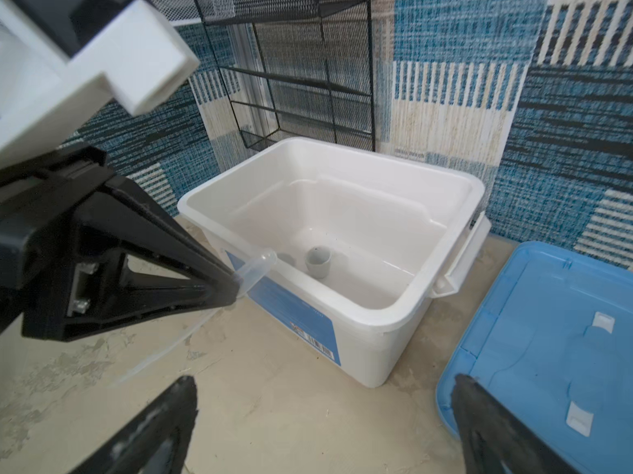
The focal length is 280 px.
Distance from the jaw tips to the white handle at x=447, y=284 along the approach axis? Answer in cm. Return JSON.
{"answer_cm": 12.1}
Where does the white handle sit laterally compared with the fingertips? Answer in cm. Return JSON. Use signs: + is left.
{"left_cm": -10.2}
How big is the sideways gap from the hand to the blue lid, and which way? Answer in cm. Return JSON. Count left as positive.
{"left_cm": -32.3}
